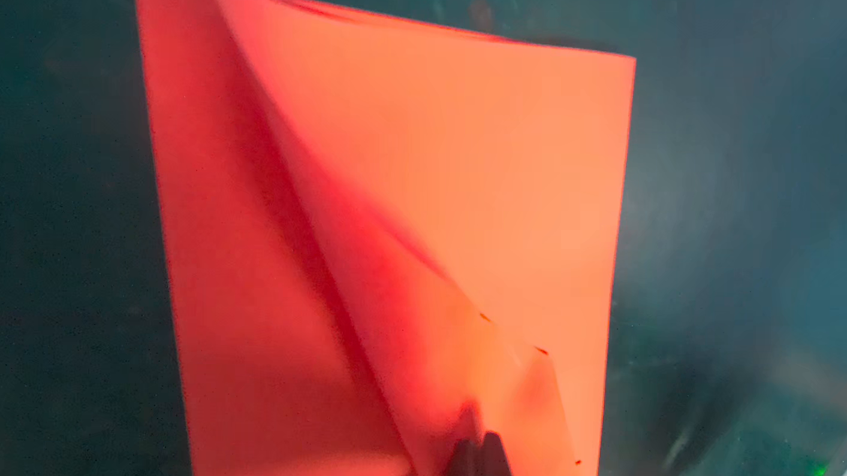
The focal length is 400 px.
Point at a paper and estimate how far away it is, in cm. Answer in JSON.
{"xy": [390, 165], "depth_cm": 7.3}
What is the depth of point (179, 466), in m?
0.065
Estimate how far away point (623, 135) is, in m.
0.104
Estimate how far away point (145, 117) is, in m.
0.056
